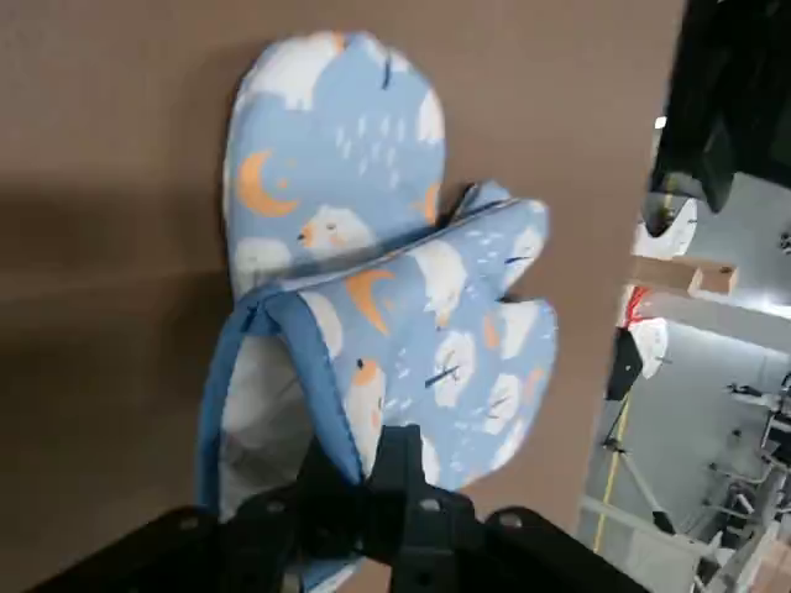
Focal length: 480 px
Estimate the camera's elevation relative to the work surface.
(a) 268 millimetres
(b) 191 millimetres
b
